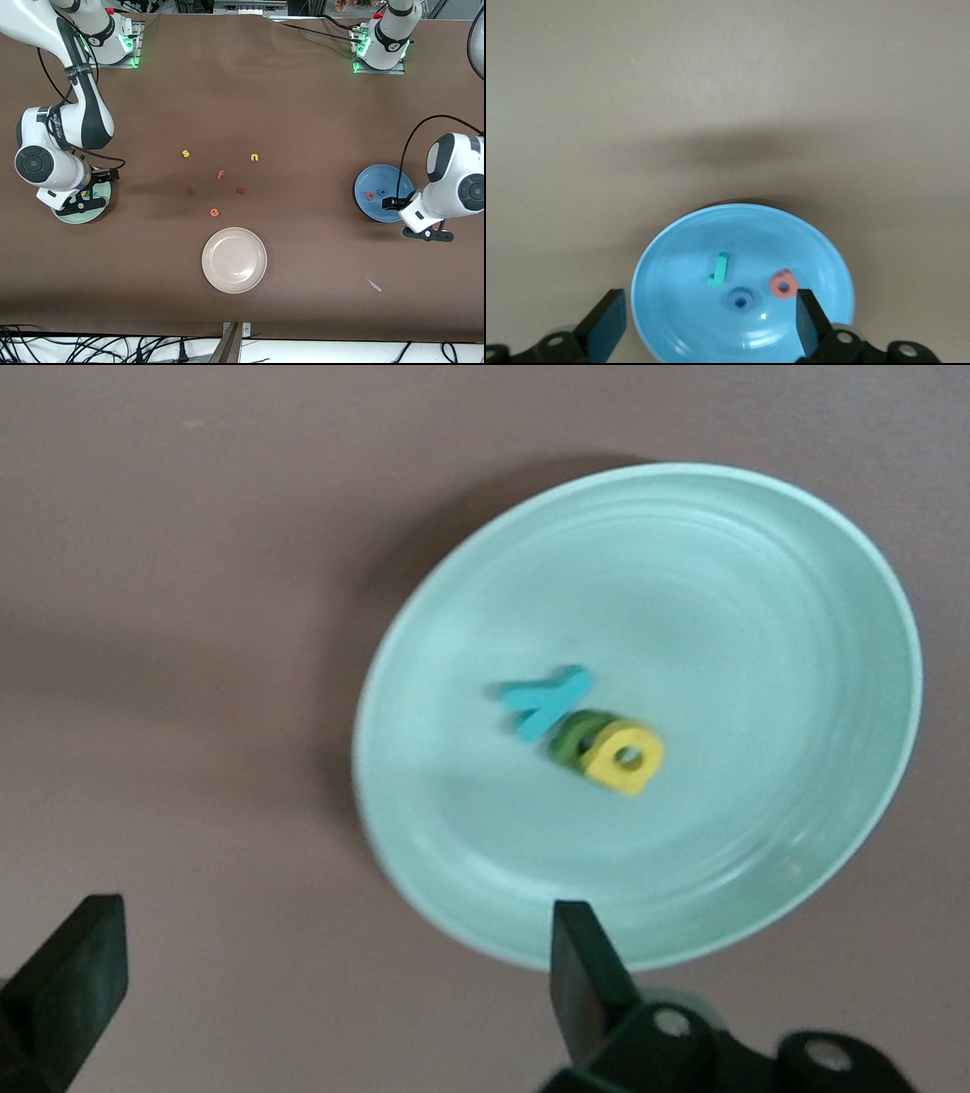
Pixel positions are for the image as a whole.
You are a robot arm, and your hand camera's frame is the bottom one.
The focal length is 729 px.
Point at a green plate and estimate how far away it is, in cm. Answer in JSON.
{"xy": [641, 713], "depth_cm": 27.3}
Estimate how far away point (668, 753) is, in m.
0.280
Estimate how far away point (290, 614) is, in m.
0.256
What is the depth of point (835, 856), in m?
0.275
